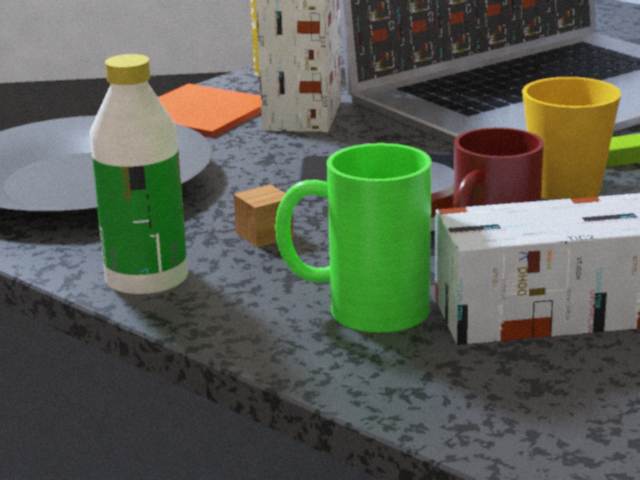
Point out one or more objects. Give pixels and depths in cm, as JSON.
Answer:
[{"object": "mug", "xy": [371, 235], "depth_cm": 86.8}, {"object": "tile", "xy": [210, 108], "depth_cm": 131.8}]

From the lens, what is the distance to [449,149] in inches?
47.81

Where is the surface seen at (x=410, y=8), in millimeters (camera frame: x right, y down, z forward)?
(93, -237, 1357)

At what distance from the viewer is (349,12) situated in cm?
131.6

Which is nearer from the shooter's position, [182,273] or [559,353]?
[559,353]

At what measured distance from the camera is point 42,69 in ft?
13.22

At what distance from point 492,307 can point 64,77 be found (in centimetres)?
334.2

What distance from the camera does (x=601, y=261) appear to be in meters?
0.87

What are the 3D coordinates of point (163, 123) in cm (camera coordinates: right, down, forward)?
(-10.9, -8.1, 92.7)

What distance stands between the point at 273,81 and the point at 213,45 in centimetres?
283.5

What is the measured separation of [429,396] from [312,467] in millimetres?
1316

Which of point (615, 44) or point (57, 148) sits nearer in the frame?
point (57, 148)

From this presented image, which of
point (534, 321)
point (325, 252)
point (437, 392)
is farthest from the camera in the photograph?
point (325, 252)

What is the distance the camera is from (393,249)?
873mm

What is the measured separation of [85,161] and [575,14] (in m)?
0.60

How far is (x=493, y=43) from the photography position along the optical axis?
143.0 centimetres

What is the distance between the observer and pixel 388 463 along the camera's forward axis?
0.78 metres

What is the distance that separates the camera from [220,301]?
37.24 inches
